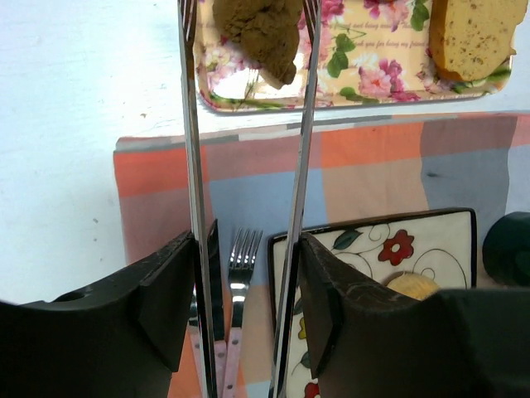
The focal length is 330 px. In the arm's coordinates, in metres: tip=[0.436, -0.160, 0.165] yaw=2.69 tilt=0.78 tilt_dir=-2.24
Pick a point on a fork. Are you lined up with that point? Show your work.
Fork: pixel (245, 246)
Spot straight below the gripper: (220, 201)
Offset right in the image ≈ 0.022 m
Offset up in the image ≈ -0.041 m
Image right, in the arm's axes = (cos(yaw), sin(yaw)) = (cos(2.69), sin(2.69)) = (-0.900, 0.436)
Image up, in the arm's axes = (-sin(yaw), cos(yaw)) = (-0.436, -0.900)
Move = offset right * image right + offset up * image up = 0.022 * (-0.900, 0.436) + (-0.041) * (-0.436, -0.900) = (-0.002, 0.046) m
Target = tip + move = (0.436, -0.160) + (-0.002, 0.046) = (0.434, -0.114) m
Distance to move = sqrt((-0.002)^2 + 0.046^2) = 0.046 m
Lined up (within 0.02 m)? 0.046 >= 0.02, so no
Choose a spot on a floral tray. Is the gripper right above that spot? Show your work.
Floral tray: pixel (376, 61)
Spot straight below the gripper: (220, 201)
Offset right in the image ≈ 0.142 m
Offset up in the image ≈ 0.124 m
Image right, in the arm's axes = (cos(yaw), sin(yaw)) = (cos(2.69), sin(2.69)) = (-0.900, 0.436)
Image up, in the arm's axes = (-sin(yaw), cos(yaw)) = (-0.436, -0.900)
Move = offset right * image right + offset up * image up = 0.142 * (-0.900, 0.436) + 0.124 * (-0.436, -0.900) = (-0.182, -0.050) m
Target = tip + move = (0.436, -0.160) + (-0.182, -0.050) = (0.254, -0.210) m
Distance to move = sqrt((-0.182)^2 + (-0.050)^2) = 0.189 m
Lined up (within 0.02 m)? 0.189 >= 0.02, so no
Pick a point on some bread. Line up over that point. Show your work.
Bread: pixel (472, 31)
Spot straight below the gripper: (220, 201)
Offset right in the image ≈ 0.216 m
Offset up in the image ≈ 0.147 m
Image right, in the arm's axes = (cos(yaw), sin(yaw)) = (cos(2.69), sin(2.69)) = (-0.900, 0.436)
Image up, in the arm's axes = (-sin(yaw), cos(yaw)) = (-0.436, -0.900)
Move = offset right * image right + offset up * image up = 0.216 * (-0.900, 0.436) + 0.147 * (-0.436, -0.900) = (-0.258, -0.038) m
Target = tip + move = (0.436, -0.160) + (-0.258, -0.038) = (0.178, -0.198) m
Distance to move = sqrt((-0.258)^2 + (-0.038)^2) = 0.261 m
Lined up before moving (within 0.02 m)? 0.261 >= 0.02, so no
